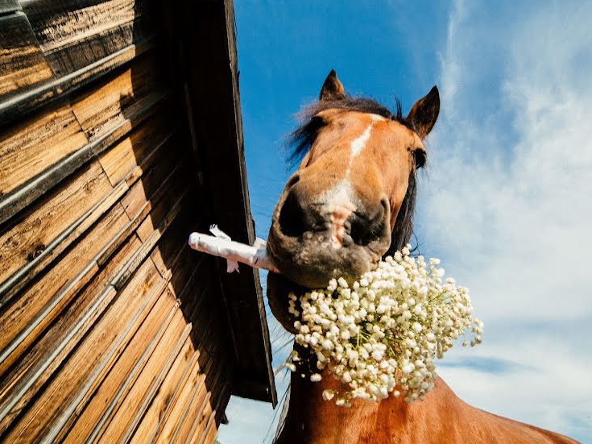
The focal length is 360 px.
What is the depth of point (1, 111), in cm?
37.1
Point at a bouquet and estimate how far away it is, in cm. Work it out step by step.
Location: (370, 322)
Edges: (191, 245), (476, 344)
Size in pixels = sqrt((476 - 191)^2 + (344 - 245)^2) = 302 px
True size: about 40.0 cm
Depth = focal length * true size / size in pixels = 360 * 40.0 / 302 = 47.7 cm
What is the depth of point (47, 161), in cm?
43.2
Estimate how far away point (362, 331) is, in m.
0.48
